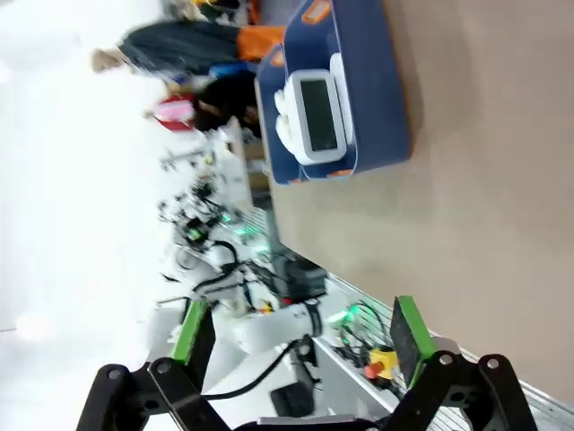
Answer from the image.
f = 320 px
Q: Along the camera's optical axis, how much farther is the point at column 107, row 146 than the point at column 291, row 189?
A: roughly 3.21m
Q: What distance is the point at column 291, row 267 from the camera at?
A: roughly 2.19m
Q: Work out how far the point at column 303, row 196 is from the camera's viewpoint.
A: roughly 0.87m
Q: Is the distance from the camera to the point at column 442, row 346 greater than the distance to the point at column 166, row 88? Yes or no?
A: no
Q: please estimate depth for the point at column 82, row 278
A: roughly 4.27m
